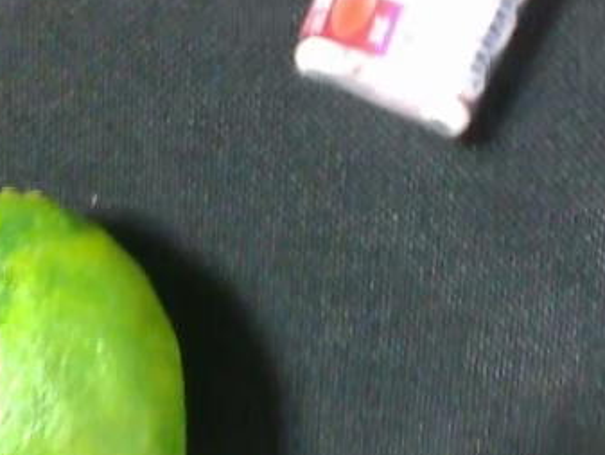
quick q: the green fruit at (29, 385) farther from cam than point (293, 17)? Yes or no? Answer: No
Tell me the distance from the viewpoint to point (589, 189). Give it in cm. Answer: 25.1cm
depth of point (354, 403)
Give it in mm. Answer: 258mm
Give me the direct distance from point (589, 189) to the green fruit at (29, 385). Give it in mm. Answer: 133mm
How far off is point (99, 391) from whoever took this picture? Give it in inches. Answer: 8.2in
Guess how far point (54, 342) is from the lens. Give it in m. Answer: 0.205m
